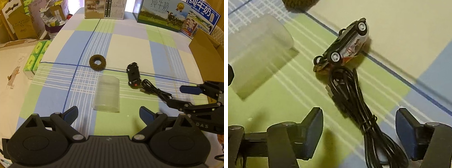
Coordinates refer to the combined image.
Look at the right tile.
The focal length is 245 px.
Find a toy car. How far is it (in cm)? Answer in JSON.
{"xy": [346, 46], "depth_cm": 20.6}
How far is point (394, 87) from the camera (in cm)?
20.9
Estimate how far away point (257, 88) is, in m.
0.208
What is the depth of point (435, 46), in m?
0.235
